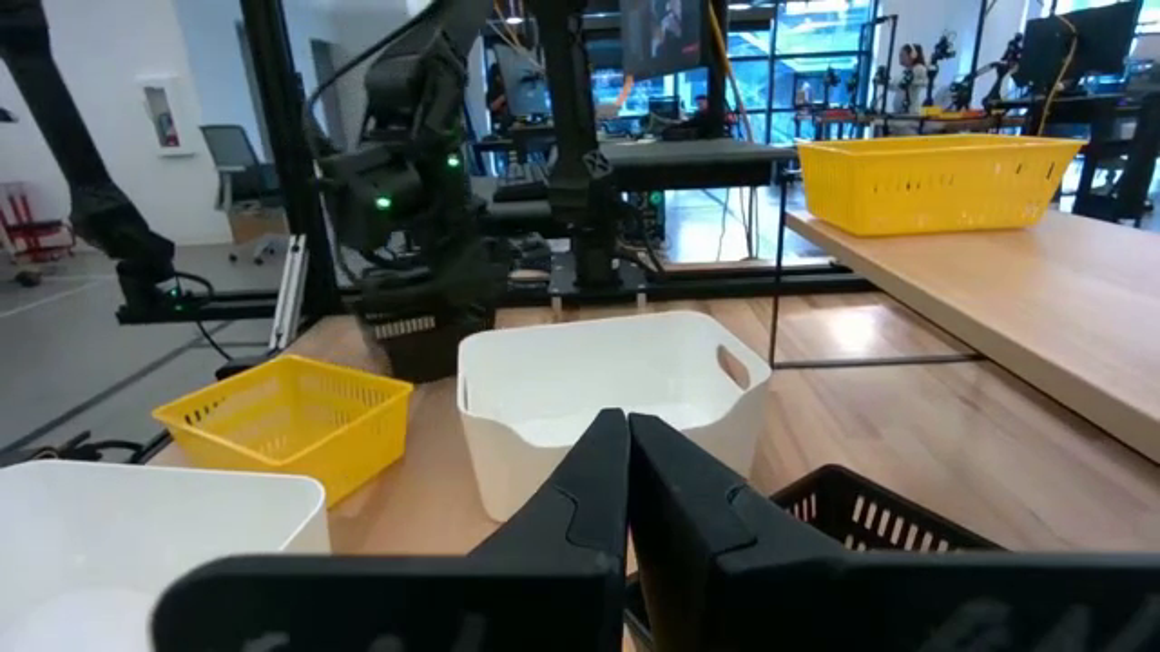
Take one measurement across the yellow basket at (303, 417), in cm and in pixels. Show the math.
Real size ~ 16.3 cm
Opposite edges: (183, 397), (403, 452)
Size in pixels = sqrt((403 - 183)**2 + (452 - 397)**2) = 227 px
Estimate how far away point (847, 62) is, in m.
3.88
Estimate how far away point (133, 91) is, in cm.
362.1
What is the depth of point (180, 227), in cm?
390.3
